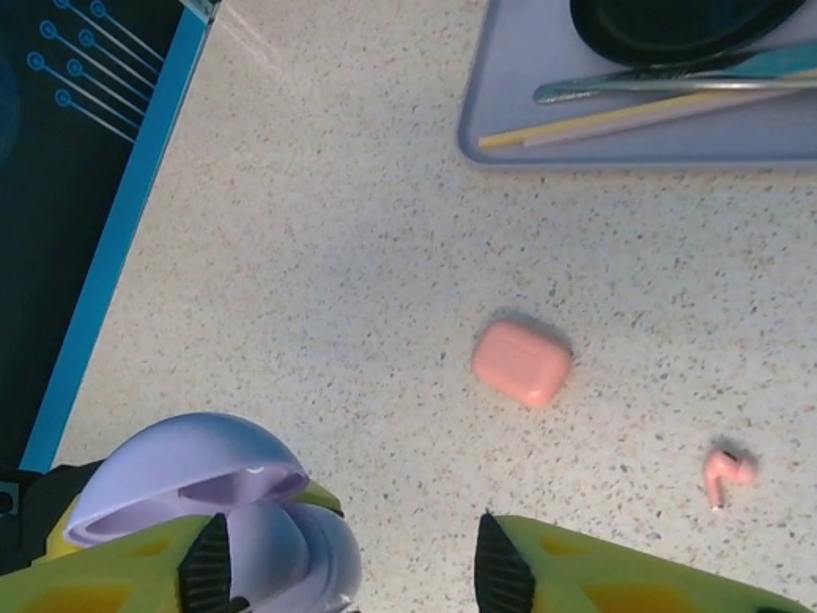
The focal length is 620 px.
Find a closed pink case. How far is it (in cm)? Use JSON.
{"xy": [521, 361], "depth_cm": 38.2}
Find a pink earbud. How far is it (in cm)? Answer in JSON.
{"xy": [729, 473], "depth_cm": 31.8}
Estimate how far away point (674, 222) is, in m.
0.377
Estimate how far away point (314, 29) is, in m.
0.612
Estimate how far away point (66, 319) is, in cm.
70.7
